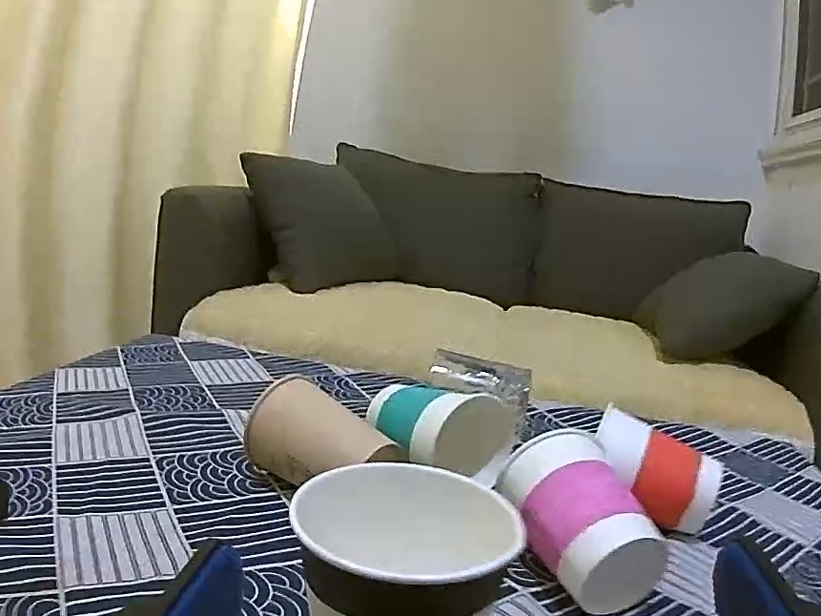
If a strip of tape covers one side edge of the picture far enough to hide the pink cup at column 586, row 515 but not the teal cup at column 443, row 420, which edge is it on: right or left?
right

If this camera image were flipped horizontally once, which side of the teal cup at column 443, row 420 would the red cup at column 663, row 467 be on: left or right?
left

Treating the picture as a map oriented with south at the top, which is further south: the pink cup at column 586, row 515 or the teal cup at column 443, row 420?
the teal cup

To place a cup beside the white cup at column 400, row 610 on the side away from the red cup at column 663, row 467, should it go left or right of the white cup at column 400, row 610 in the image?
left

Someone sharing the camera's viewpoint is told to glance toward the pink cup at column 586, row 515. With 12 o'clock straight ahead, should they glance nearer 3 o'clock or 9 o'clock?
3 o'clock

